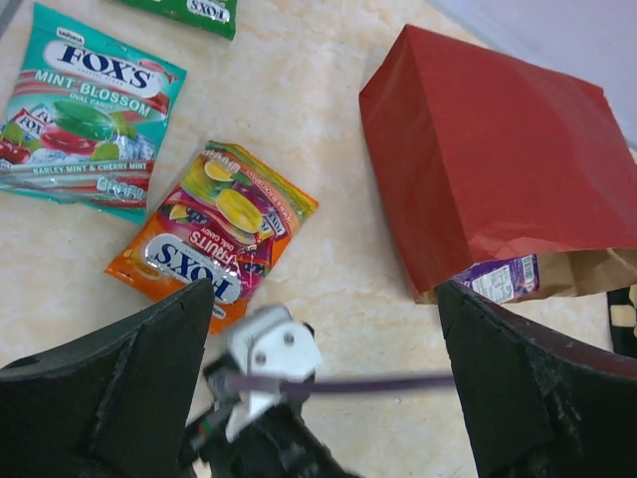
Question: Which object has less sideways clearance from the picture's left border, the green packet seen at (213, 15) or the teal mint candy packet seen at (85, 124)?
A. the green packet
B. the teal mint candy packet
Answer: B

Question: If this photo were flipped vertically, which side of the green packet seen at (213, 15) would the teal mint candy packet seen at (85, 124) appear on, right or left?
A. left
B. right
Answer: A

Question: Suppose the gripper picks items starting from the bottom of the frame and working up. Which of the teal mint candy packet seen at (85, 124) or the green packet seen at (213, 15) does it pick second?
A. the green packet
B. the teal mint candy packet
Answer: A

